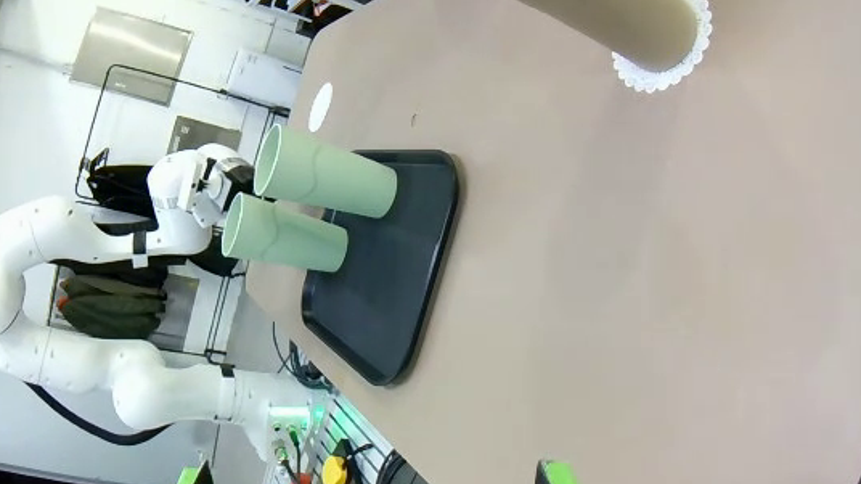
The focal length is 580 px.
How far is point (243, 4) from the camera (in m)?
4.028
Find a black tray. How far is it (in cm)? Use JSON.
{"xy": [367, 311], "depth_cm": 71.0}
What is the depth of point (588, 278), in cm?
40.8
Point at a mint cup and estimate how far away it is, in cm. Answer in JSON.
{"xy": [299, 168], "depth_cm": 62.7}
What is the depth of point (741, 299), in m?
0.292
